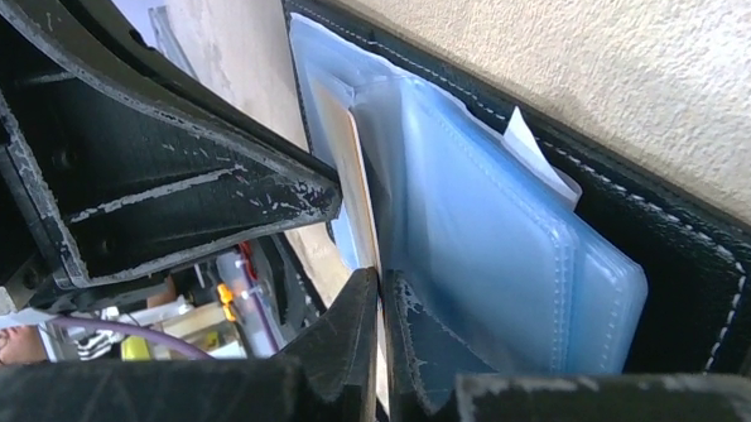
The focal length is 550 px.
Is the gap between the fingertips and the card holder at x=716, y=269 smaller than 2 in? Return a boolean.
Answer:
False
